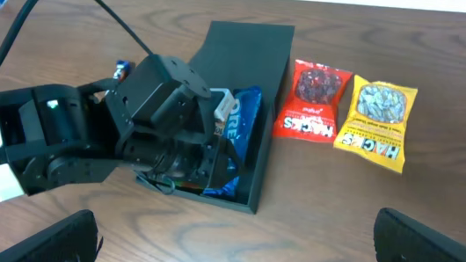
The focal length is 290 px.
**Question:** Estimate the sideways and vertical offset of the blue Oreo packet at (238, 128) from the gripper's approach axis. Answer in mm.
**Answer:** right 9 millimetres; down 115 millimetres

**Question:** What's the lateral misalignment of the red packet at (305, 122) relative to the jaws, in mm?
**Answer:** right 132 millimetres

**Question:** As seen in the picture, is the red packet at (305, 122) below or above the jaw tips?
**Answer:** above

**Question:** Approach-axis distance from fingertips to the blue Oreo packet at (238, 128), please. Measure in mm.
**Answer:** 329 millimetres

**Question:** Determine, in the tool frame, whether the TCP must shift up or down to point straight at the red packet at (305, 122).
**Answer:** down

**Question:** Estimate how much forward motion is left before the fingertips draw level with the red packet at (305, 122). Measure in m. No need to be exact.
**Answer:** 0.41 metres

